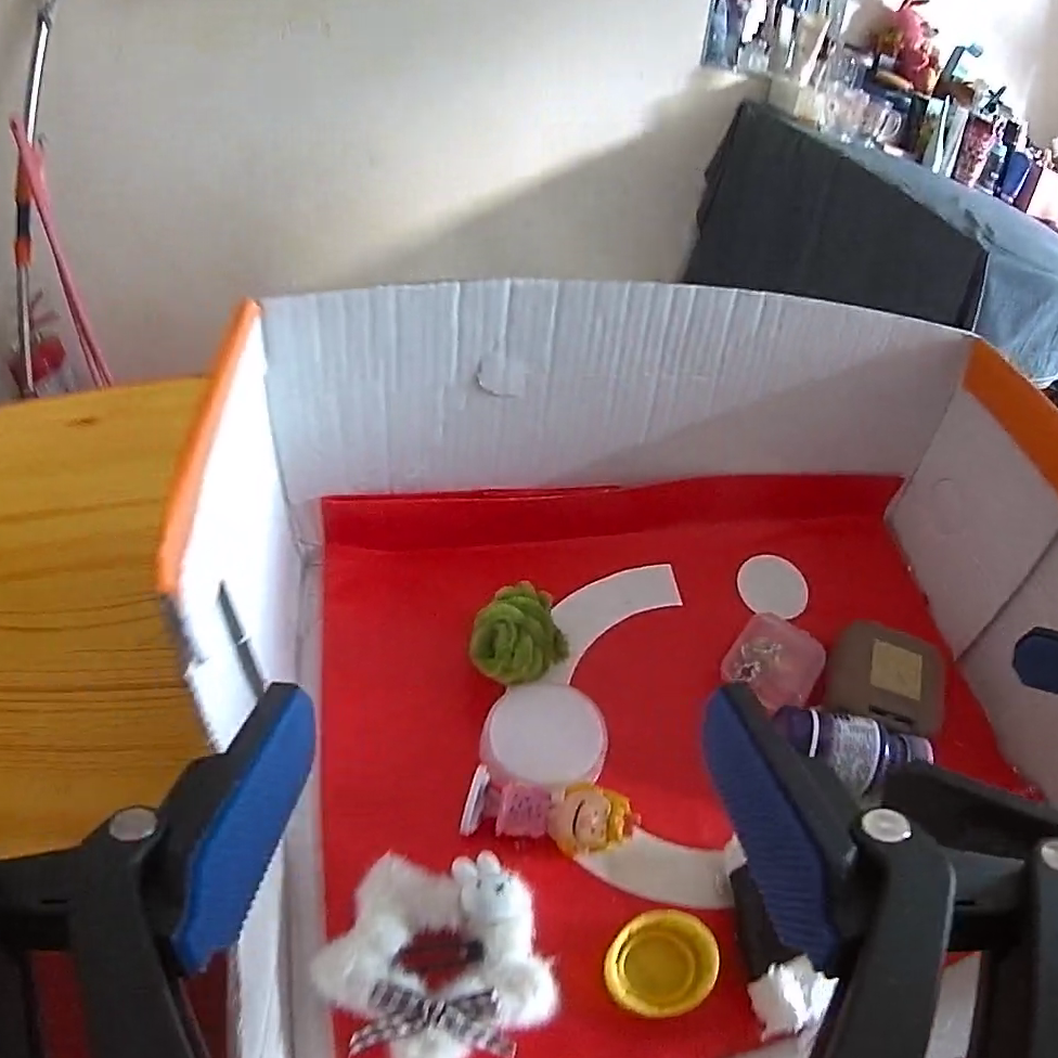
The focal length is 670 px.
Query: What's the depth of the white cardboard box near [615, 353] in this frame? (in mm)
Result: Approximately 229 millimetres
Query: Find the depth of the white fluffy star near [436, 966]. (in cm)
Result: Approximately 14.4 centimetres
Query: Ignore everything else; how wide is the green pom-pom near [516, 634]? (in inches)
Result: Approximately 1.2 inches
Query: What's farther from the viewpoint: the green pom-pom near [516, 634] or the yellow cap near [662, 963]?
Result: The green pom-pom
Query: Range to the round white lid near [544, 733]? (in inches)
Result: Approximately 8.0 inches
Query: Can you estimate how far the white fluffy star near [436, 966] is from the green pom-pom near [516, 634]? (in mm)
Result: Approximately 108 millimetres
